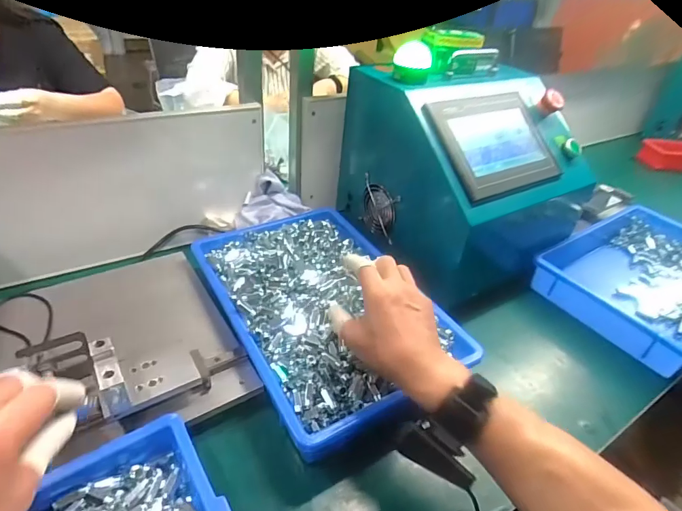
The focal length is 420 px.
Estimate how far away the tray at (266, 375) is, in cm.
54.8
